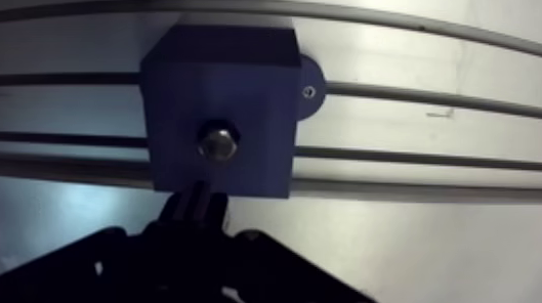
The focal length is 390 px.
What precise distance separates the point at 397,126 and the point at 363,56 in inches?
2.27

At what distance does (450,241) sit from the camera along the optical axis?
311 mm

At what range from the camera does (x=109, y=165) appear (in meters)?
0.284

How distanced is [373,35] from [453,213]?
162mm

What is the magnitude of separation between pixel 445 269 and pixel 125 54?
0.325 m

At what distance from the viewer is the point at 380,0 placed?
21.9 cm

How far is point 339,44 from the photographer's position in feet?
0.772

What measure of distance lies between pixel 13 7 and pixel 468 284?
1.517 feet

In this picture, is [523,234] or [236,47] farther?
[523,234]

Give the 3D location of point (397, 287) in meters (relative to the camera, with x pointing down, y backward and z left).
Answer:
(0.128, -0.344, -0.120)

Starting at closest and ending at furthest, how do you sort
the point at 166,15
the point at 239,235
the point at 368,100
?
the point at 239,235
the point at 166,15
the point at 368,100

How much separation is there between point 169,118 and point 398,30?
0.486 feet

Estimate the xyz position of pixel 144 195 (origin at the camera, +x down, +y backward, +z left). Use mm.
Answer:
(32, -283, 94)

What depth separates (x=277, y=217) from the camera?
0.297 metres

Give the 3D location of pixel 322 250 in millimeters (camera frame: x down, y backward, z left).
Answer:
(82, -316, -42)

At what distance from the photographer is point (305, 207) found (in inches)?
11.43

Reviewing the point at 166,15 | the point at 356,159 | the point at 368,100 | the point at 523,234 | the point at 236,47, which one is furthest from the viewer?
the point at 523,234

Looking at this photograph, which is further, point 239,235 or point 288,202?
point 288,202

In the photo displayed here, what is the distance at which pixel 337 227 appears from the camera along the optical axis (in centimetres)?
30.1

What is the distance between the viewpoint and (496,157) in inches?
10.94

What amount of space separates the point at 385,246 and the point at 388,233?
0.015m

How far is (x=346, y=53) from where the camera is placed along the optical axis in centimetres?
23.8

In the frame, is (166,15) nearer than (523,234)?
Yes
